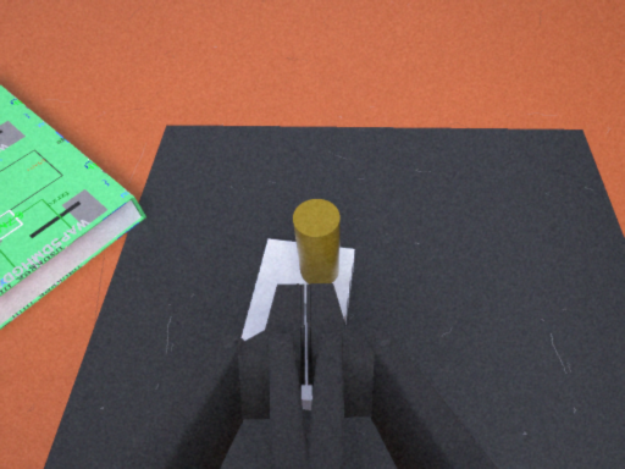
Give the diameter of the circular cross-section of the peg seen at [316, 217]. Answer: Roughly 22 mm
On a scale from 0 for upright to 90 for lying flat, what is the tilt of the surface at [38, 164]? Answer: Roughly 90°
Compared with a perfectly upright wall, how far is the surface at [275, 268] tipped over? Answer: Roughly 90°
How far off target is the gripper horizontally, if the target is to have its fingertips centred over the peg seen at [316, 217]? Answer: Roughly 53 mm
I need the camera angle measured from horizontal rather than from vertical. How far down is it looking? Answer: Roughly 56°
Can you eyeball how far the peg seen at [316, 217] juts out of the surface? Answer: Roughly 49 mm
